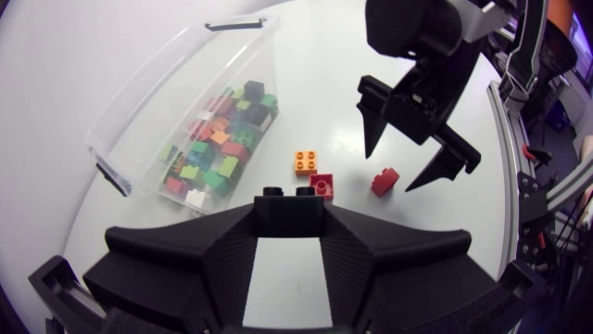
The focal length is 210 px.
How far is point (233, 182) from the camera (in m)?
0.299
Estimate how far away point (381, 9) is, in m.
0.107
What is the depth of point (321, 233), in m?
0.093
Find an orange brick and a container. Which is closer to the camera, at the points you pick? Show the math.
Orange brick: pixel (306, 157), depth ≈ 30.3 cm
Container: pixel (178, 131), depth ≈ 15.5 cm
Comparison: 15.5 < 30.3
Closer to the camera: container
